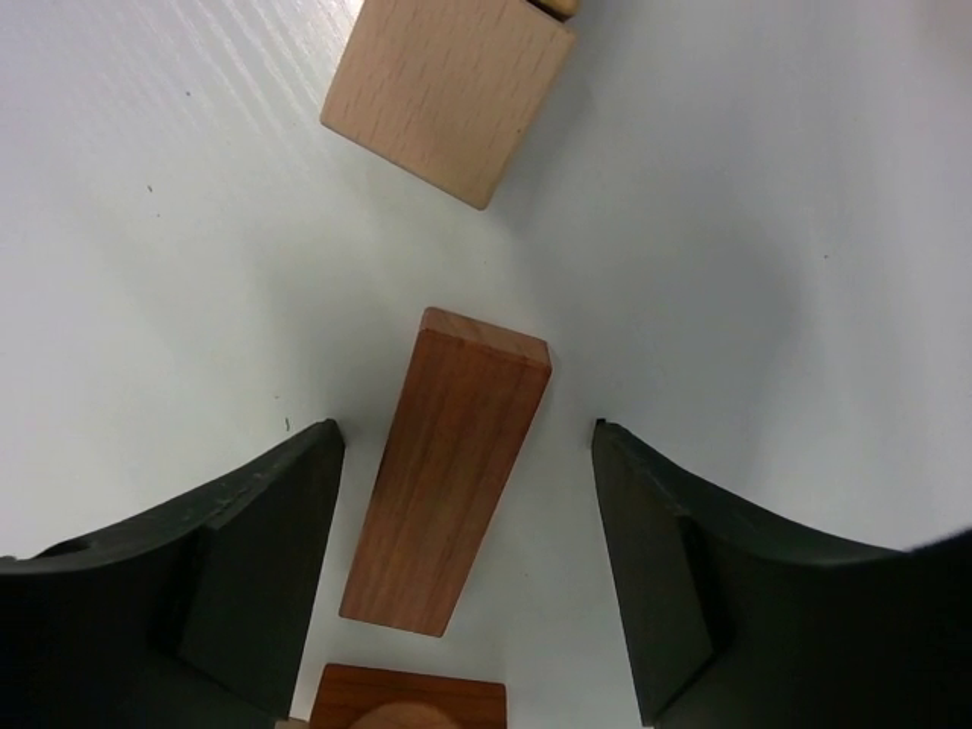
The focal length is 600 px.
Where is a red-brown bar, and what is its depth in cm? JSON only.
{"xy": [477, 375], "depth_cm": 12.8}
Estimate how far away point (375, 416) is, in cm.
14.9
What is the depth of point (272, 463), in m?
0.11
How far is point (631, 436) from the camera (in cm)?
13.2
